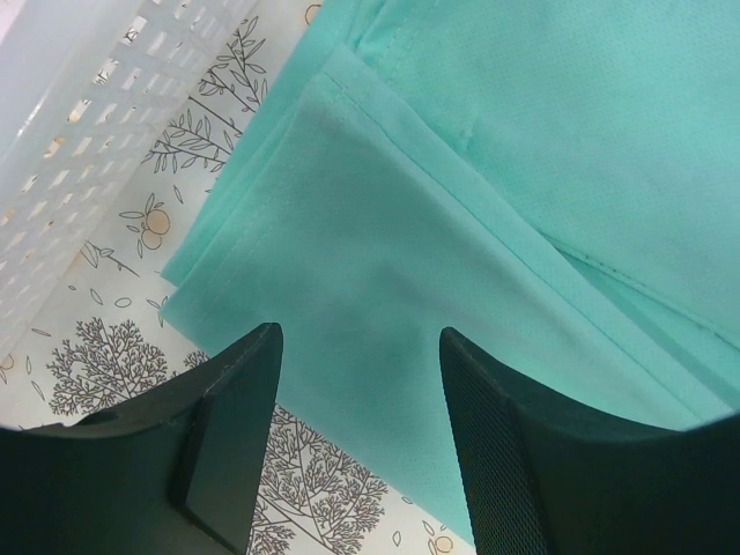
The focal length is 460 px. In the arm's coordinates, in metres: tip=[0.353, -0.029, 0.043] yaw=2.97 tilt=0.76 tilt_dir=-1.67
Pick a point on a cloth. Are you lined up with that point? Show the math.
Cloth: pixel (487, 176)
Spot straight below the gripper: (361, 324)
Error right in the picture ≈ 0.044 m
Error up in the picture ≈ 0.053 m
Picture right, in the arm's axes = (cos(yaw), sin(yaw)) = (cos(2.97), sin(2.97)) = (-0.985, 0.171)
Picture up, in the arm's axes = (-sin(yaw), cos(yaw)) = (-0.171, -0.985)
Move = error right · picture right + error up · picture up = 0.044 · (-0.985, 0.171) + 0.053 · (-0.171, -0.985) = (-0.052, -0.045) m
Goal = tip + move = (0.353, -0.029) + (-0.052, -0.045) = (0.301, -0.074) m
Distance to move = √((-0.052)² + (-0.045)²) = 0.069 m
Lined up (within 0.02 m)? 0.069 ≥ 0.02, so no
